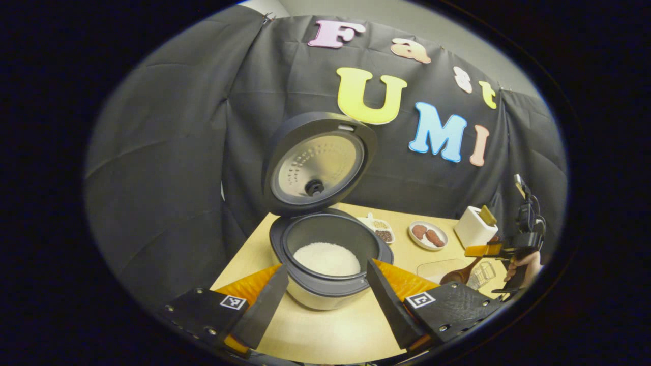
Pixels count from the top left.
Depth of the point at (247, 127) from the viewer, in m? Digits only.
0.677

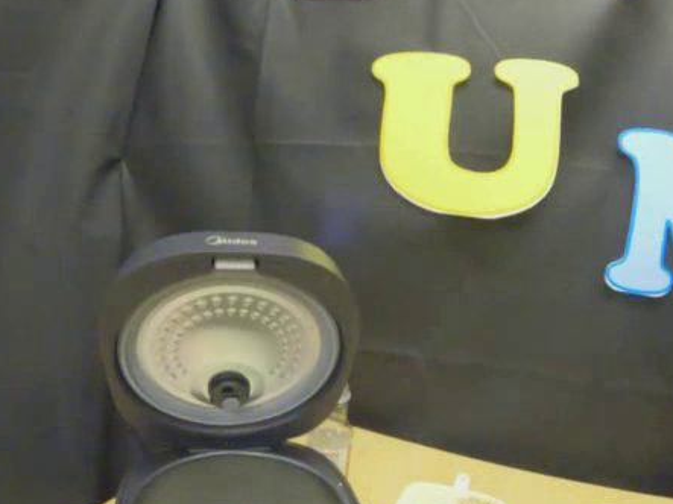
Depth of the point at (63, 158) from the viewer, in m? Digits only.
0.837

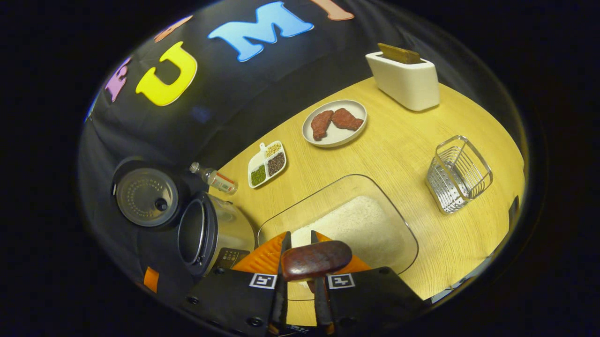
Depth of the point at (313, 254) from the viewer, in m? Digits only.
0.078

